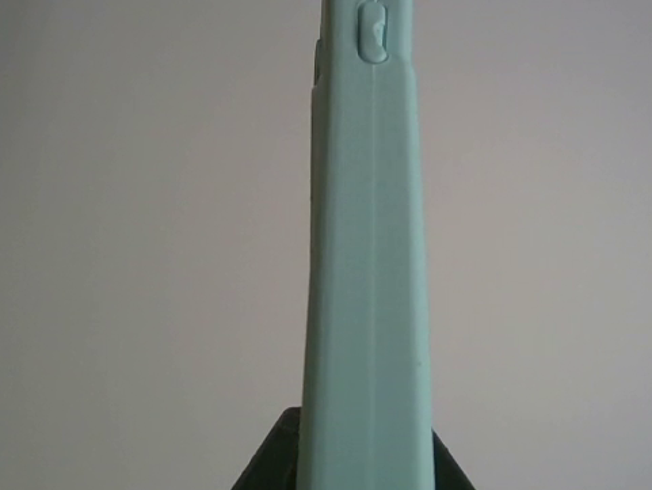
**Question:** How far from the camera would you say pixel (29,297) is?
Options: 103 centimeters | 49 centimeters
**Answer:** 49 centimeters

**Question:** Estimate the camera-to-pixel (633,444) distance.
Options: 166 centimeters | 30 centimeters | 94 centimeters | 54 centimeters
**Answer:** 54 centimeters

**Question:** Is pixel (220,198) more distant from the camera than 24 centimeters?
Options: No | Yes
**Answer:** Yes

